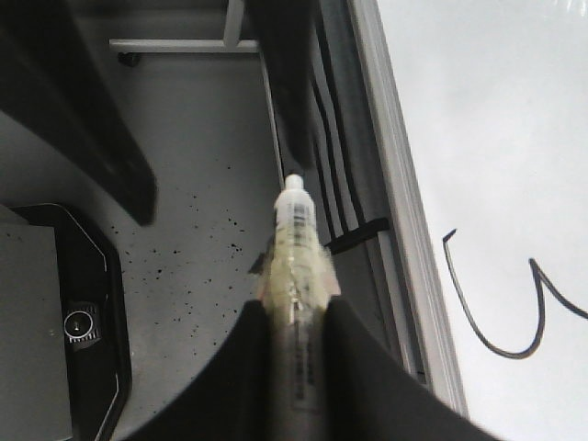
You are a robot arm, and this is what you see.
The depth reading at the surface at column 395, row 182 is 308 mm.
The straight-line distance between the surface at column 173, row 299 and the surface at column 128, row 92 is 538 mm.
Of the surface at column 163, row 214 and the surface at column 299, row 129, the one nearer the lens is the surface at column 299, row 129.
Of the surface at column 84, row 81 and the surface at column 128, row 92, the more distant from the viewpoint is the surface at column 128, row 92.
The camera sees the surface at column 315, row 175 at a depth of 549 mm.
